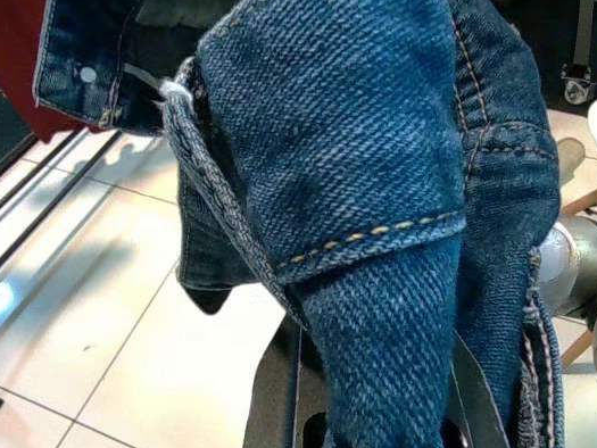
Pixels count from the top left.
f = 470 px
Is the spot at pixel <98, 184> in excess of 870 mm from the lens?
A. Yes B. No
A

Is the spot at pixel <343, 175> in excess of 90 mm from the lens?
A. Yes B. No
B

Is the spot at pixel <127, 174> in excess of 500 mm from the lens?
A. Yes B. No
A

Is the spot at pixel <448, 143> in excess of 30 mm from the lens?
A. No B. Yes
B

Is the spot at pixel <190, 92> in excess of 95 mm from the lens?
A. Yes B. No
B

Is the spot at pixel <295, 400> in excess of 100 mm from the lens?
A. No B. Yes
A

